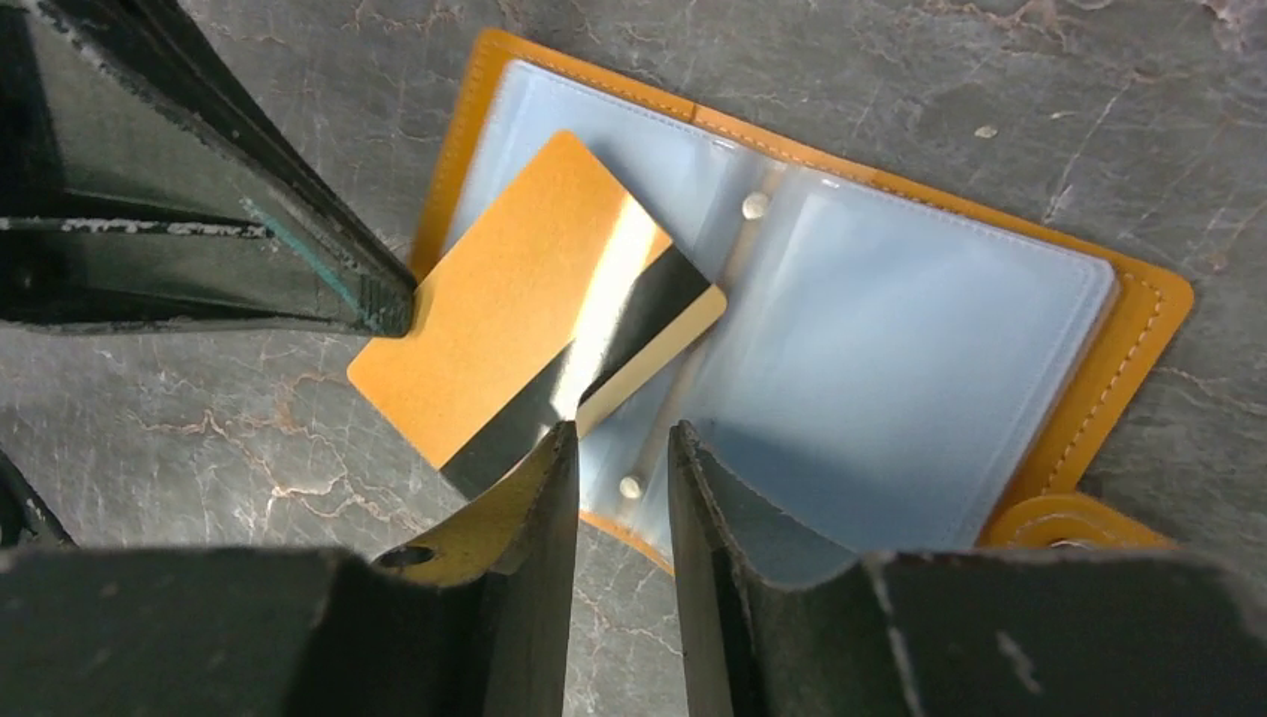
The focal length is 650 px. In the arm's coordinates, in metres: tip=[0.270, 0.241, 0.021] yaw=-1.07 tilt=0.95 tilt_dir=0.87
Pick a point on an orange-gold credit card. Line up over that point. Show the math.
Orange-gold credit card: pixel (565, 299)
Where the gripper would land: (636, 429)
Offset right in the picture ≈ -0.010 m
Offset up in the picture ≈ 0.029 m
Picture right, in the arm's axes = (cos(yaw), sin(yaw)) = (cos(-1.07), sin(-1.07)) = (0.480, -0.877)
Picture up, in the arm's axes = (-sin(yaw), cos(yaw)) = (0.877, 0.480)
Move = offset right * picture right + offset up * picture up = -0.010 * (0.480, -0.877) + 0.029 * (0.877, 0.480) = (0.021, 0.023) m
New position = tip + move = (0.270, 0.241) + (0.021, 0.023) = (0.291, 0.264) m
Distance to move = sqrt(0.021^2 + 0.023^2) = 0.031 m
Lined up already (within 0.02 m)? 0.031 >= 0.02, so no
